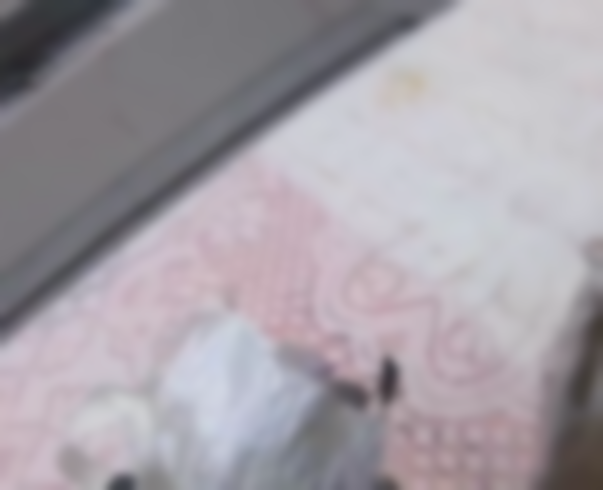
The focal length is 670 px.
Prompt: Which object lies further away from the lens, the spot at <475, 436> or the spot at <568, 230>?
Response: The spot at <568, 230> is further.

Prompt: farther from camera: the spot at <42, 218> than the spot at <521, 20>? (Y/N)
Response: Y.

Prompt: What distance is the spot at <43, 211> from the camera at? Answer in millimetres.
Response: Roughly 1567 millimetres from the viewpoint.

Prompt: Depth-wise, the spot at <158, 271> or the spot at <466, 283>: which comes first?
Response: Closer: the spot at <466, 283>

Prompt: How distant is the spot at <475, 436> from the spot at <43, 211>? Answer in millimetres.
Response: That's roughly 1503 millimetres.

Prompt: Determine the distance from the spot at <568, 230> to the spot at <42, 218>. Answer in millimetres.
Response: Estimated: 1485 millimetres.

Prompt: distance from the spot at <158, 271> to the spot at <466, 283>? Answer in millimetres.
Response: I get 218 millimetres.

